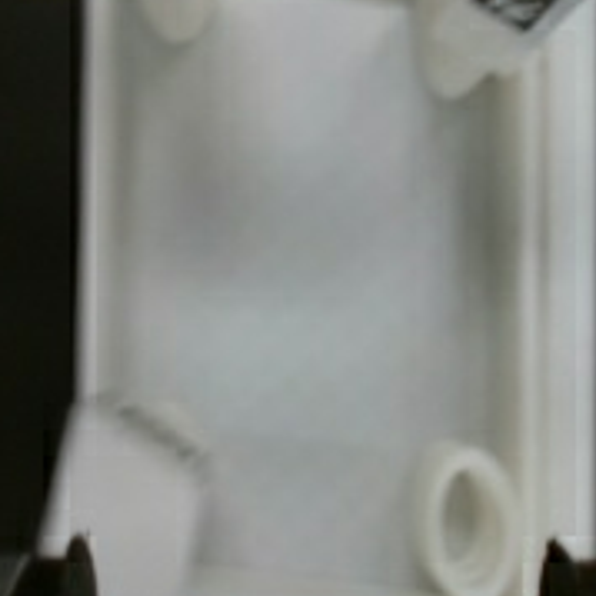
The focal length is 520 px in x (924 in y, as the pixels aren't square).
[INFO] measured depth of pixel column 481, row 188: 22cm
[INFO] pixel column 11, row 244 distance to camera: 20cm
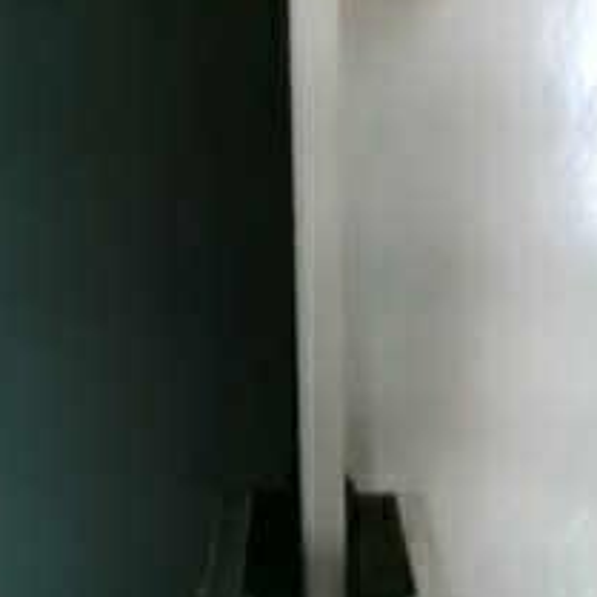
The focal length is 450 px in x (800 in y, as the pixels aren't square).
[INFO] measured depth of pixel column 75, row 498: 14cm
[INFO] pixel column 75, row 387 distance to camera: 13cm
